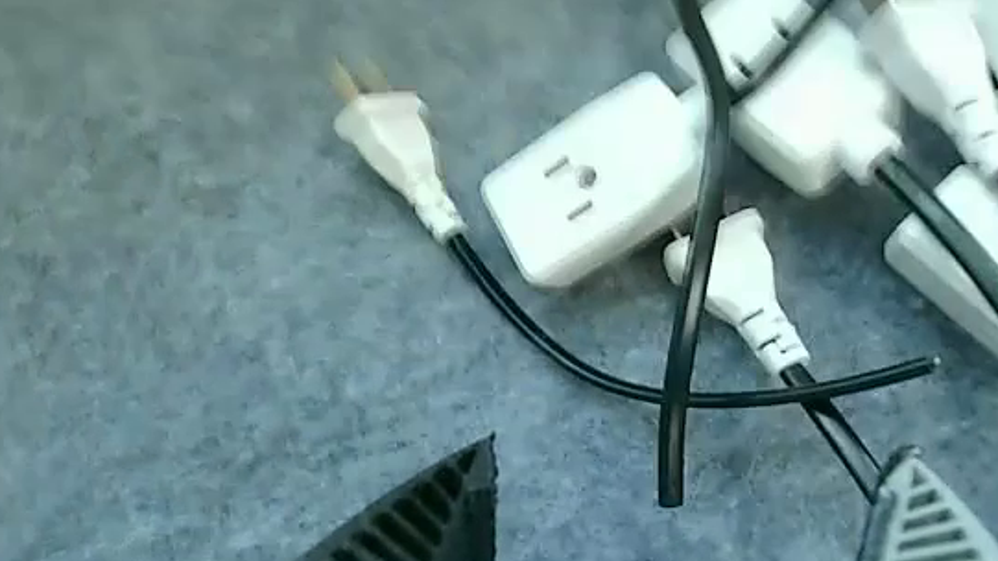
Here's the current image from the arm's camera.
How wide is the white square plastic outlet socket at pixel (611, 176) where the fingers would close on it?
5.6 cm.

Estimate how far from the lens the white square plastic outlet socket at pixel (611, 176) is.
22.0 cm.

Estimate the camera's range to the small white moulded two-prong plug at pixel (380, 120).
25.2 cm.

